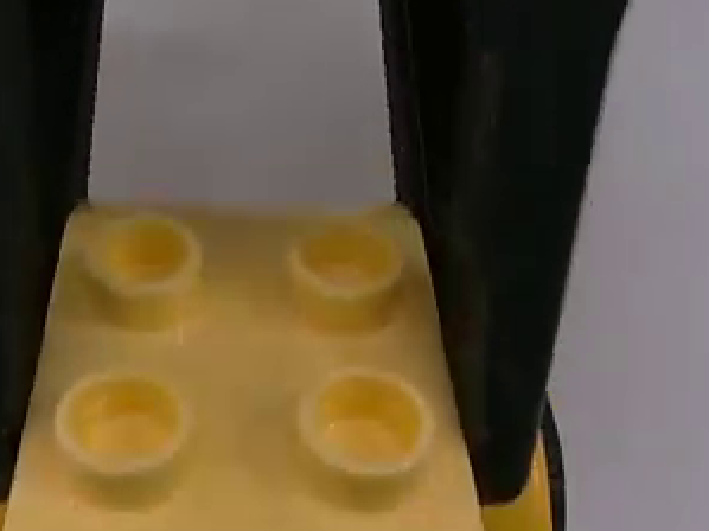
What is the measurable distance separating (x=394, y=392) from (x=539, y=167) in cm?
2.1

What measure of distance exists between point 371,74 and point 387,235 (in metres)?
0.087

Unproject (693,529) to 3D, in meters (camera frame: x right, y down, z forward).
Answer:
(0.040, 0.031, 0.115)

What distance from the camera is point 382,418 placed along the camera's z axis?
7.4 centimetres

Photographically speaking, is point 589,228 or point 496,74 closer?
point 496,74

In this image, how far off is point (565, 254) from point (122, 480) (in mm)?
35

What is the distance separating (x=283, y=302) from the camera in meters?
0.080

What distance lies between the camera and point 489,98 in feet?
0.214

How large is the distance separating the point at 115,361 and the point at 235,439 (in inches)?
0.48

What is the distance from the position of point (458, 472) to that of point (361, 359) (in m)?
0.012

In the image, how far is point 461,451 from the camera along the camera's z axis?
0.073 m

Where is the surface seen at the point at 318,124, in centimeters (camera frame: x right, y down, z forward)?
(-0.6, -2.4, 15.7)

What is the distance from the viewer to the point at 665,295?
5.44 inches

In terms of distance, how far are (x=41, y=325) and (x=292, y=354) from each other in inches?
0.82

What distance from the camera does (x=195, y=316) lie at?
0.256 feet

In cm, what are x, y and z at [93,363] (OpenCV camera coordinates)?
(-2.1, 0.8, 7.4)

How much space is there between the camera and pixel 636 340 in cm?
13.2

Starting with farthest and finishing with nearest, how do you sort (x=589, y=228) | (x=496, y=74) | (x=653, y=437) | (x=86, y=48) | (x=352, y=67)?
(x=352, y=67)
(x=589, y=228)
(x=653, y=437)
(x=86, y=48)
(x=496, y=74)

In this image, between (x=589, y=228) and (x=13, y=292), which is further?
(x=589, y=228)

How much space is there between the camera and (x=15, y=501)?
0.065 metres

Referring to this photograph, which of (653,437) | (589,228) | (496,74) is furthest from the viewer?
(589,228)

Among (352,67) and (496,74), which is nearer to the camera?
(496,74)

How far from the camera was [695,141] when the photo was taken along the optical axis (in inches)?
6.33
